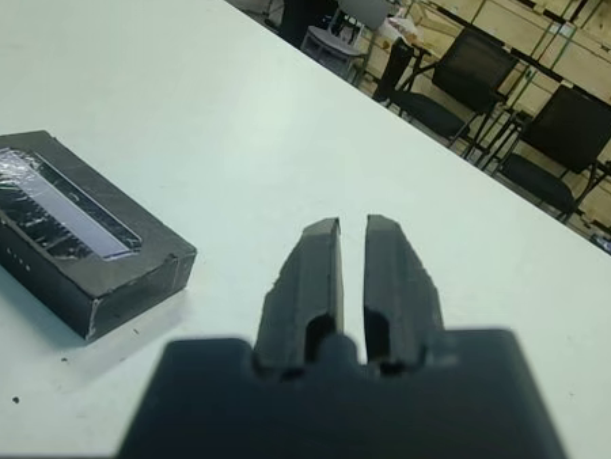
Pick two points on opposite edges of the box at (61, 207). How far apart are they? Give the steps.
Real span ≈ 6.3 cm
Opposite edges: (10, 272), (92, 170)
Apparent span = √((92 − 10)² + (272 − 170)²) = 131 px
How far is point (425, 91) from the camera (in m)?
2.92
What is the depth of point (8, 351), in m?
0.15
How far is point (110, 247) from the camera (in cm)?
17.7
